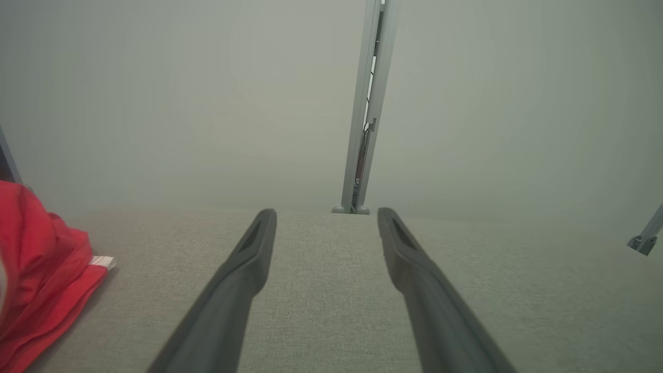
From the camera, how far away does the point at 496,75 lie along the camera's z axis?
616mm

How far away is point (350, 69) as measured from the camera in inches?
23.59

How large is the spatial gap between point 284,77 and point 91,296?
0.54 meters

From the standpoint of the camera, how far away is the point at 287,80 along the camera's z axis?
59.9 cm

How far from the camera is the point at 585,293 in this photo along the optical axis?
322 mm

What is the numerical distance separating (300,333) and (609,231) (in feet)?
3.69

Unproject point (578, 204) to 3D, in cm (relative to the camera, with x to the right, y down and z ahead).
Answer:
(77.3, 2.9, 76.9)

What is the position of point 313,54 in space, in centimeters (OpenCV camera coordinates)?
(-4.5, -32.5, 57.8)

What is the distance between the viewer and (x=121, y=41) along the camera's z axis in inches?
20.97

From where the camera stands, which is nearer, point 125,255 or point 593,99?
point 125,255

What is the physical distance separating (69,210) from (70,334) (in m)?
0.74

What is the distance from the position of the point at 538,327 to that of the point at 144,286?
0.42 meters

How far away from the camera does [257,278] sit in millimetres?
82

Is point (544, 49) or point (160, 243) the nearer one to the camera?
point (160, 243)

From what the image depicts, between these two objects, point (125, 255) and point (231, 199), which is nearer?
point (125, 255)

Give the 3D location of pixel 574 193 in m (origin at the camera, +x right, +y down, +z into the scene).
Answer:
(0.740, -0.007, 0.752)

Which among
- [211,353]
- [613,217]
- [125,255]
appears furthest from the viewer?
[613,217]

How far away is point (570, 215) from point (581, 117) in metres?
0.32

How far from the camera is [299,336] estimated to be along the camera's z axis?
8.90 inches

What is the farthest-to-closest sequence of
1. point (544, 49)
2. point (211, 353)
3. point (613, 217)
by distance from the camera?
point (613, 217) > point (544, 49) > point (211, 353)

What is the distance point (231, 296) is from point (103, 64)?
763 millimetres

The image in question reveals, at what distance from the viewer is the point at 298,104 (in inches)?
24.61

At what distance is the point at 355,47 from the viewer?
580 millimetres
